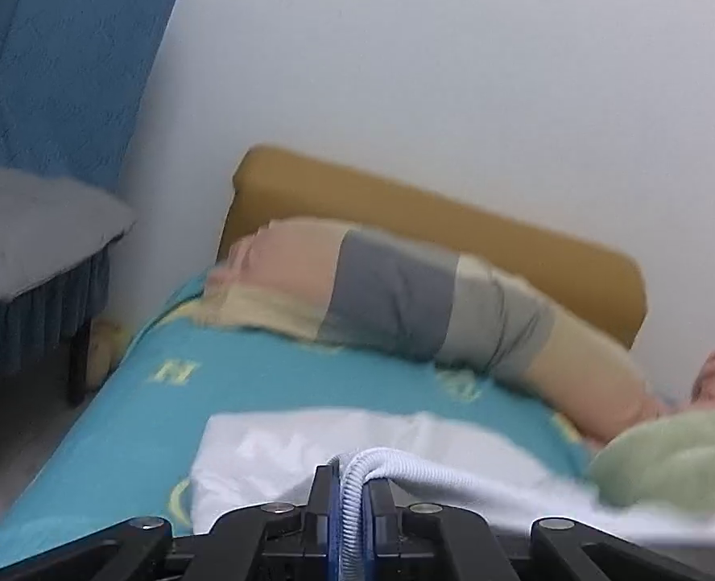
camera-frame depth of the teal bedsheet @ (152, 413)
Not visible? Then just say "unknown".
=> ~52.1 centimetres.
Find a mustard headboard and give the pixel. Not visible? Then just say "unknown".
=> (426, 203)
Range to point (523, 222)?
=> ~114.6 centimetres.
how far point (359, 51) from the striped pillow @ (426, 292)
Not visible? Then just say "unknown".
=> ~58.6 centimetres.
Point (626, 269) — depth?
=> ~114.2 centimetres.
